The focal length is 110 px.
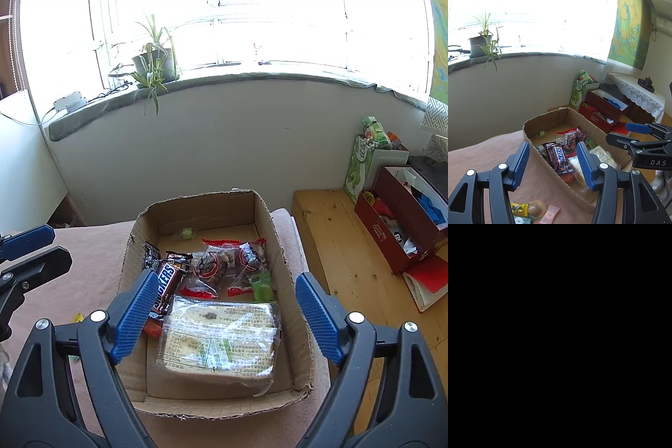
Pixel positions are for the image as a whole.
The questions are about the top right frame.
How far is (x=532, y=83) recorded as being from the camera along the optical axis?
692 millimetres

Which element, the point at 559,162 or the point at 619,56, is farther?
the point at 619,56

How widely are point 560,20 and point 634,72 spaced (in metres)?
1.351

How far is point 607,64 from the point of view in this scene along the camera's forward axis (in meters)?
0.966

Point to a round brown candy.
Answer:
(534,210)

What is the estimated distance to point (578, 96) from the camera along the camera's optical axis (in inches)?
36.00

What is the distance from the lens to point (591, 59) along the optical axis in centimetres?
86.3

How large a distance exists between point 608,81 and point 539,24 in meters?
1.076

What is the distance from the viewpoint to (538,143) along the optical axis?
0.299 metres

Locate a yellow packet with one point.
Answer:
(518, 209)

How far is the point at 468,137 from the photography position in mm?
568

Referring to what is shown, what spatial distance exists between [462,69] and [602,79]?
46.37 inches

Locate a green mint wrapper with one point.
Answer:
(523, 222)

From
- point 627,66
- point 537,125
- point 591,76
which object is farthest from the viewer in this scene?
point 627,66

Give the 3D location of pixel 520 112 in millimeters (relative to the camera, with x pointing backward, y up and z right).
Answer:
(-752, -4, -271)

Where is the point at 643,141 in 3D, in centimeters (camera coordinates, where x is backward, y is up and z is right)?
(-74.5, -24.0, 71.2)

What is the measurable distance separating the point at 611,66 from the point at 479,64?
44.62 inches

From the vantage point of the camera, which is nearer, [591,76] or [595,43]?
[591,76]

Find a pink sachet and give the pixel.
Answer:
(550, 215)

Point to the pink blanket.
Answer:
[454,167]

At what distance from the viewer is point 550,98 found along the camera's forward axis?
850 millimetres

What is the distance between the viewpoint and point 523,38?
109.2 cm
